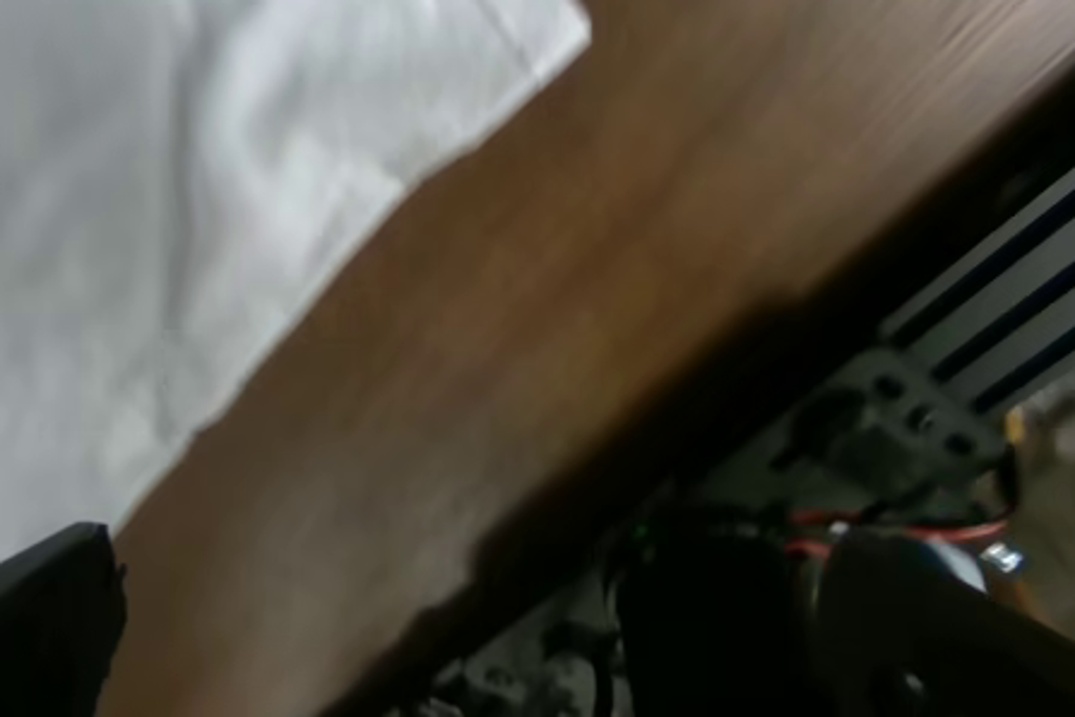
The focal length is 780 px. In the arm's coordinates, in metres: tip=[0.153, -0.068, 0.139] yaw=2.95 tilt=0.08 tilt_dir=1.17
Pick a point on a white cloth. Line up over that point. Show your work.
White cloth: pixel (99, 70)
Where the gripper would land: (481, 149)
Error right in the picture ≈ -0.107 m
Error up in the picture ≈ 0.023 m
Picture right, in the arm's axes = (cos(yaw), sin(yaw)) = (cos(2.95), sin(2.95)) = (-0.982, 0.190)
Picture up, in the arm's axes = (-sin(yaw), cos(yaw)) = (-0.190, -0.982)
Move = error right * picture right + error up * picture up = -0.107 * (-0.982, 0.190) + 0.023 * (-0.190, -0.982) = (0.101, -0.043) m
Target = tip + move = (0.153, -0.068) + (0.101, -0.043) = (0.254, -0.111) m
Distance to move = sqrt(0.101^2 + (-0.043)^2) = 0.110 m
Lined up already (within 0.02 m)? 0.110 >= 0.02, so no
